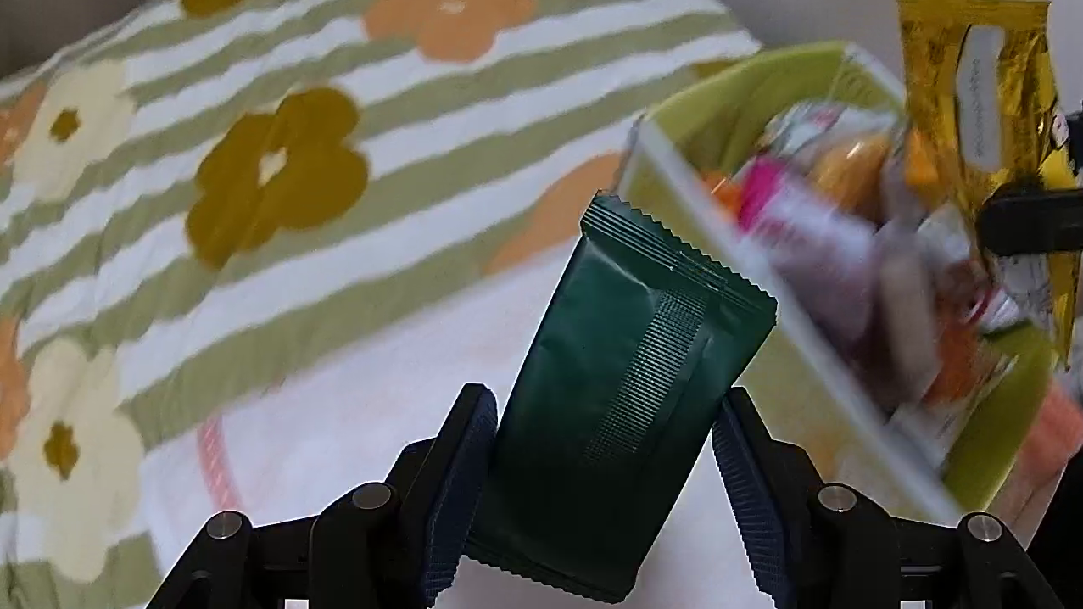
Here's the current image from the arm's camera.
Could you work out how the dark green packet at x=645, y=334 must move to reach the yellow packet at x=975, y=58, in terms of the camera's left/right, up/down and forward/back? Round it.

10 centimetres to the right / 8 centimetres up / 0 centimetres back.

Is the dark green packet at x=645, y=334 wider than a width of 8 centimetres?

No.

